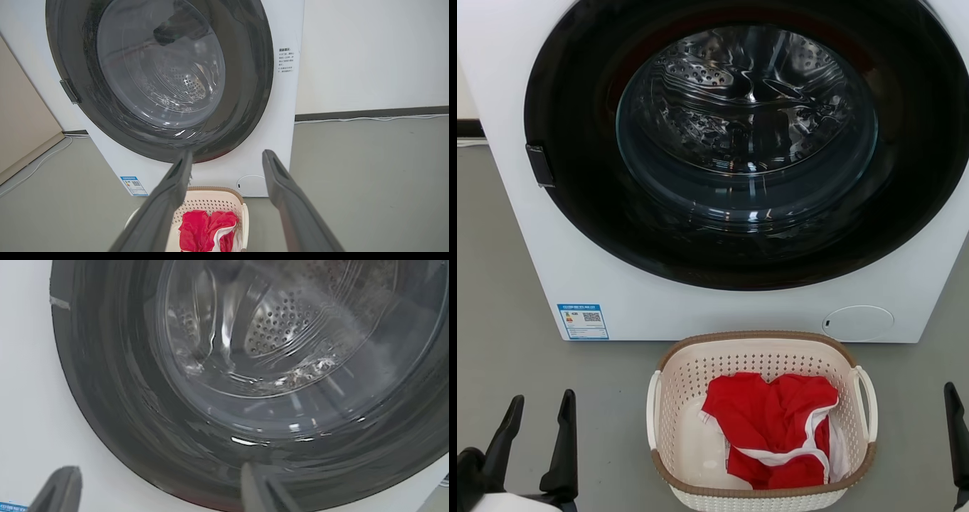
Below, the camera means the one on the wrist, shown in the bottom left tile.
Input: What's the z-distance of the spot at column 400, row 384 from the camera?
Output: 21.7 inches.
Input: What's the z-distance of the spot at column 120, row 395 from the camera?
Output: 18.1 inches.
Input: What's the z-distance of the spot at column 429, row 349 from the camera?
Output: 21.1 inches.
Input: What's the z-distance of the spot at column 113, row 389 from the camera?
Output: 17.8 inches.
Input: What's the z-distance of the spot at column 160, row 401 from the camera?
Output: 19.1 inches.
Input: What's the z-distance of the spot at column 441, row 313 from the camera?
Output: 20.5 inches.
